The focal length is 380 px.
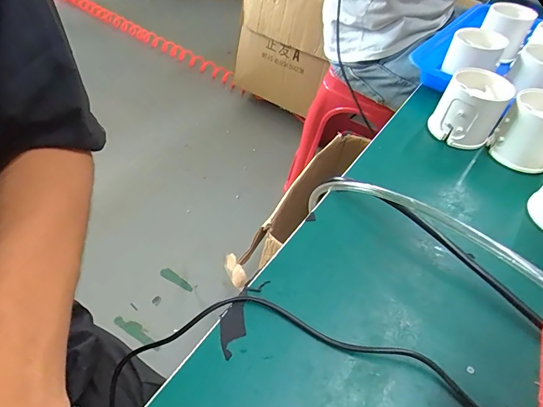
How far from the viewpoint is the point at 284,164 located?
1390 mm

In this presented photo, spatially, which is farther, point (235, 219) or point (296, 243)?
point (235, 219)

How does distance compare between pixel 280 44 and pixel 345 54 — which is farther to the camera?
pixel 280 44

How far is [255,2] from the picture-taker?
1372 mm

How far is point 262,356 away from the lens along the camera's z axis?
0.686 feet

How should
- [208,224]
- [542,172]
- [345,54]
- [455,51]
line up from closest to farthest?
[542,172] → [455,51] → [345,54] → [208,224]

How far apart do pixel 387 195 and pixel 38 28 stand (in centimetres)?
24.4

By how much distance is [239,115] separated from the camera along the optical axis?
1.651 metres

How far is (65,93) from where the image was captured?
0.263m

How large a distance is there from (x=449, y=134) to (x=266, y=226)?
0.373 m

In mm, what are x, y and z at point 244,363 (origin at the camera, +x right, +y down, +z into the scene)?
(-15, 88, 207)

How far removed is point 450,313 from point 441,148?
17.1cm

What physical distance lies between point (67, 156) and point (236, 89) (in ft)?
4.843

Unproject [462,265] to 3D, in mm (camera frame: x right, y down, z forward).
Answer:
(130, 43, 257)

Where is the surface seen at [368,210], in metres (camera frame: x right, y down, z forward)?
(0.075, 0.005, 0.287)

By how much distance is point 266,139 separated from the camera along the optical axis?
1532 mm

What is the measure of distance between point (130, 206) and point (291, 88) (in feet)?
2.510

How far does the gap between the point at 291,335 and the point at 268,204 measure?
3.420ft

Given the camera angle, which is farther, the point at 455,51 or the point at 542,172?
the point at 455,51

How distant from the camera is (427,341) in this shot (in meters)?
0.221

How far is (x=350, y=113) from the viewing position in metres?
1.008

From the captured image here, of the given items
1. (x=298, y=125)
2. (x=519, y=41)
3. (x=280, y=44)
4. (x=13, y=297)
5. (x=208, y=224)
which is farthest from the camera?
(x=298, y=125)

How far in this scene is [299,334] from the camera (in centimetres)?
22.0
